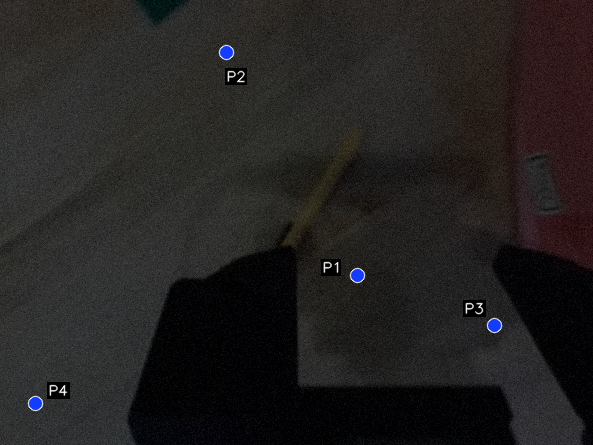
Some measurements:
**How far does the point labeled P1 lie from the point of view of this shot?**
31.4 cm

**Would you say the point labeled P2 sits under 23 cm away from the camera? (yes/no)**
no

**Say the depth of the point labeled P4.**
34.0 cm

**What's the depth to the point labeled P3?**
30.5 cm

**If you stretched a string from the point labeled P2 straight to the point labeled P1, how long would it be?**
18.4 cm

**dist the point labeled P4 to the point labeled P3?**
34.2 cm

